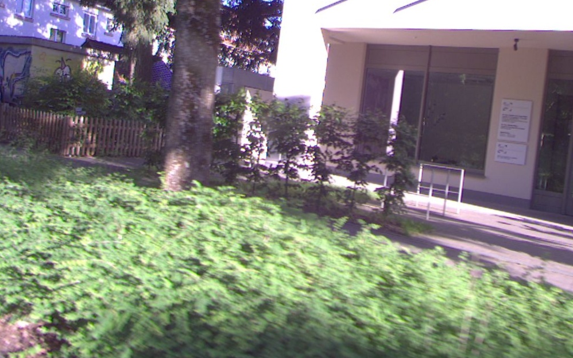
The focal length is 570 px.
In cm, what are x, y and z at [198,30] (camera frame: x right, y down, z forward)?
(-72, -119, 468)

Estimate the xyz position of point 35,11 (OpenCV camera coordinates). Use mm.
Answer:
(-13708, -8916, 31770)

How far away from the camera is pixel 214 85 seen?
4823 millimetres

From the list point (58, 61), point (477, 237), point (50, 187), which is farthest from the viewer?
point (58, 61)

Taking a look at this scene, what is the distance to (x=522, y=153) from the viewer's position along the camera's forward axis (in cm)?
1281

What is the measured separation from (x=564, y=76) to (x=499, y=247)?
671 centimetres

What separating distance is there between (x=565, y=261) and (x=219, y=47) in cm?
527

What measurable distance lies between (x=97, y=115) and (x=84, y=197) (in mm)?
8738

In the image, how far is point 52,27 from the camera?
108 feet

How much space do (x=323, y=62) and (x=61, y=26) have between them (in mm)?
24635

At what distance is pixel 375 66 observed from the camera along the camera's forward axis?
15228mm

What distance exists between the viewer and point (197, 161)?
476cm

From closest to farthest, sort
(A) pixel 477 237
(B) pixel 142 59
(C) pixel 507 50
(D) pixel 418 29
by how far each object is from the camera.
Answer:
(A) pixel 477 237
(D) pixel 418 29
(C) pixel 507 50
(B) pixel 142 59

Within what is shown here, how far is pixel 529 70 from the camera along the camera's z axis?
12.7m

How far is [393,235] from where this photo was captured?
772cm

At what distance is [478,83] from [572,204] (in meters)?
4.57

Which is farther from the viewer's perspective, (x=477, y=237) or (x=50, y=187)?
(x=477, y=237)

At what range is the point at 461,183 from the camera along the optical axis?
44.9 feet

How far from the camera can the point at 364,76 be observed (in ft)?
50.7

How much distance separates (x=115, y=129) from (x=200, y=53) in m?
8.88

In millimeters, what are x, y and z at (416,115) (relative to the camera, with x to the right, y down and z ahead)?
(4188, -1949, 17782)

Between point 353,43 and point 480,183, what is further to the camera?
point 353,43

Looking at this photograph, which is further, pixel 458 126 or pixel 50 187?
pixel 458 126
